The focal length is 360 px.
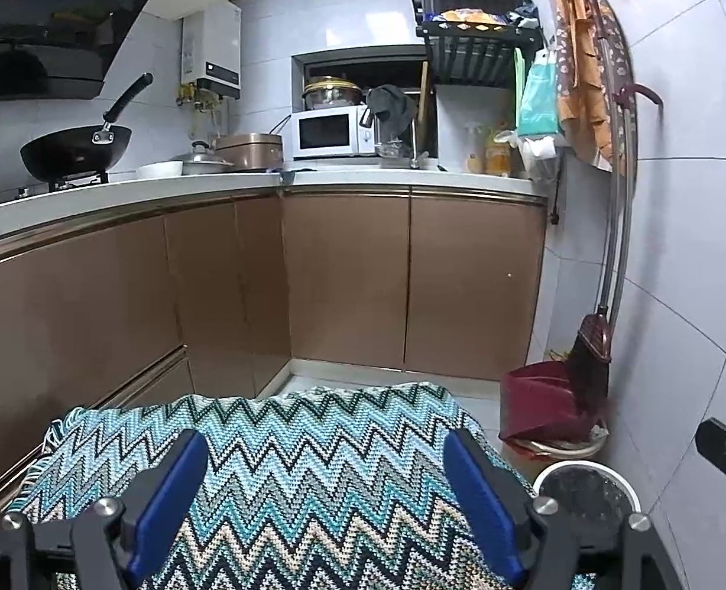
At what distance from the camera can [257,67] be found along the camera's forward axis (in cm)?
160.2

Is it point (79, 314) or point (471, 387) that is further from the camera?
point (471, 387)

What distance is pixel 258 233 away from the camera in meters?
1.088

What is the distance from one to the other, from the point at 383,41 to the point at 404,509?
1881mm

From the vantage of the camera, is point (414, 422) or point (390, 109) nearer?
point (414, 422)

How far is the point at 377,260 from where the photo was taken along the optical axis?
122.3cm

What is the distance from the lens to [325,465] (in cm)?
37.0

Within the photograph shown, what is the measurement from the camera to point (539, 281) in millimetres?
1123

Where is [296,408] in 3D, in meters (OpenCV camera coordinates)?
(-0.089, 0.153, 0.467)

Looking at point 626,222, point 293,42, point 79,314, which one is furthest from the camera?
point 293,42

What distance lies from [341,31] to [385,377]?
1.674m

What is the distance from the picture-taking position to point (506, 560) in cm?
6.0

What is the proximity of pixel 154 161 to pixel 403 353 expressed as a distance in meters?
1.264

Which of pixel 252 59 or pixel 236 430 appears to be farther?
pixel 252 59

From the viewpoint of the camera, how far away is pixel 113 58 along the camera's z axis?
79.1 centimetres

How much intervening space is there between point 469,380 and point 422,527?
3.457ft

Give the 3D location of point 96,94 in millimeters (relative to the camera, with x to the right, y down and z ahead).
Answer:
(-870, -723, 846)

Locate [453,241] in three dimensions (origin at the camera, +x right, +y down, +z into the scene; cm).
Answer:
(29.3, -17.6, 115.0)

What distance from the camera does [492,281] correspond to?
1.159 metres

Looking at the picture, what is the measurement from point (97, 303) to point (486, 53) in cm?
138.9

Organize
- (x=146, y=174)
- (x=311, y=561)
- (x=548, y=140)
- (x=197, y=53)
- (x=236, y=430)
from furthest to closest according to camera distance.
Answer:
(x=197, y=53)
(x=146, y=174)
(x=548, y=140)
(x=236, y=430)
(x=311, y=561)

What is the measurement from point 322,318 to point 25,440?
41.93 inches

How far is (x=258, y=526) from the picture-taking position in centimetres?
28.1
